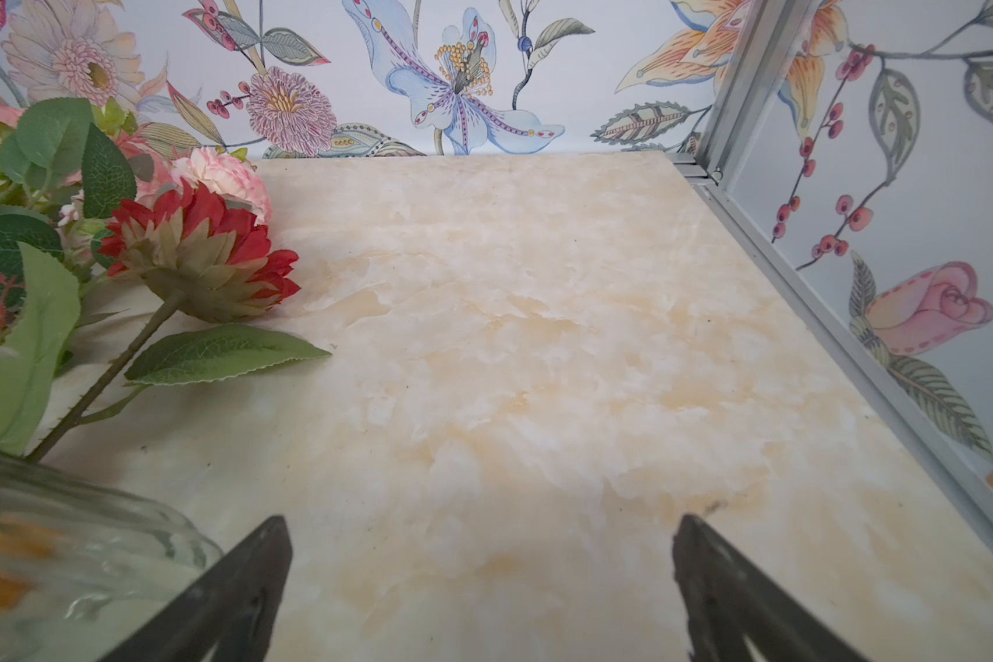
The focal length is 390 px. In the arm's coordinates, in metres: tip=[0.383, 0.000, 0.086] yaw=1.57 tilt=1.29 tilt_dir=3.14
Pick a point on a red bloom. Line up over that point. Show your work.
Red bloom: pixel (197, 247)
Where the gripper would land: (481, 626)
Error right in the picture ≈ -0.146 m
Error up in the picture ≈ 0.133 m
Picture right, in the arm's axes = (cos(yaw), sin(yaw)) = (cos(1.57), sin(1.57)) = (0.001, 1.000)
Picture up, in the arm's axes = (-sin(yaw), cos(yaw)) = (-1.000, 0.001)
Move = error right · picture right + error up · picture up = -0.146 · (0.001, 1.000) + 0.133 · (-1.000, 0.001) = (-0.133, -0.146) m
Goal = tip + move = (0.383, 0.000) + (-0.133, -0.146) = (0.250, -0.146) m
Length of the move = √((-0.133)² + (-0.146)²) = 0.197 m
Lined up before moving (within 0.02 m)? 0.197 ≥ 0.02, so no
